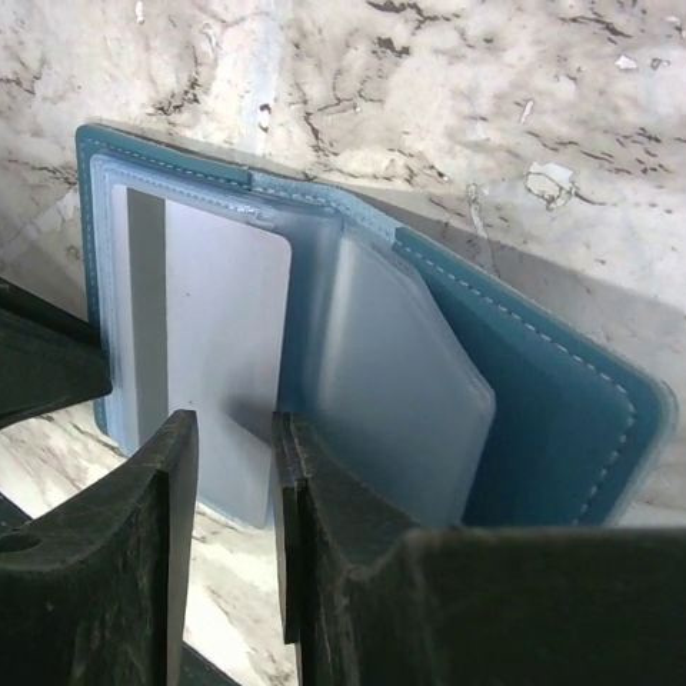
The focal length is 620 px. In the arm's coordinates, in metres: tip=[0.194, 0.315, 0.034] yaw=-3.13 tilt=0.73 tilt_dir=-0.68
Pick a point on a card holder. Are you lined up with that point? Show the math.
Card holder: at (485, 415)
Going straight down, the gripper lands at: (256, 408)
Gap right in the image ≈ 0.056 m
Gap up in the image ≈ 0.019 m
Image right, in the arm's axes = (cos(yaw), sin(yaw)) = (cos(-3.13), sin(-3.13)) = (-1.000, -0.012)
Image up, in the arm's axes = (-sin(yaw), cos(yaw)) = (0.012, -1.000)
Move = gap right × image right + gap up × image up = 0.056 × (-1.000, -0.012) + 0.019 × (0.012, -1.000) = (-0.056, -0.020) m
Target = tip + move = (0.194, 0.315) + (-0.056, -0.020) = (0.138, 0.295) m
Length of the move = √((-0.056)² + (-0.020)²) = 0.059 m
Lined up (within 0.02 m)? 0.059 ≥ 0.02, so no
